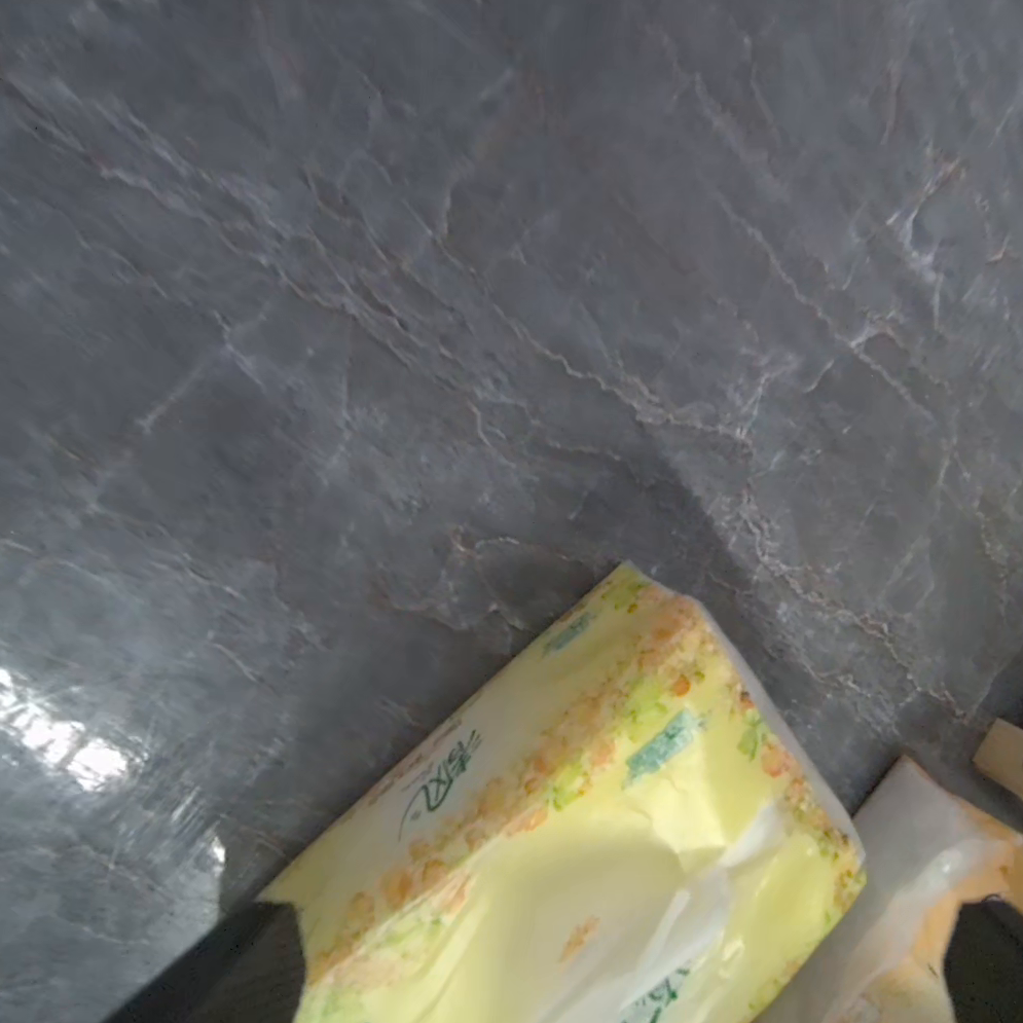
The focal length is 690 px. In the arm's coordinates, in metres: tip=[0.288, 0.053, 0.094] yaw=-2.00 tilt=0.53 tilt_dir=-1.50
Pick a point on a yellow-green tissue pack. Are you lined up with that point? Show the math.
Yellow-green tissue pack: pixel (572, 896)
Spot straight below the gripper: (500, 767)
Gap right in the image ≈ 0.011 m
Gap up in the image ≈ -0.025 m
Image right, in the arm's axes = (cos(yaw), sin(yaw)) = (cos(-2.00), sin(-2.00)) = (-0.416, -0.909)
Image up, in the arm's axes = (-sin(yaw), cos(yaw)) = (0.909, -0.416)
Move = gap right × image right + gap up × image up = 0.011 × (-0.416, -0.909) + (-0.025) × (0.909, -0.416) = (-0.027, 0.000) m
Target = tip + move = (0.288, 0.053) + (-0.027, 0.000) = (0.261, 0.053) m
Length of the move = √((-0.027)² + 0.000²) = 0.027 m
Lined up (within 0.02 m)? 0.027 ≥ 0.02, so no
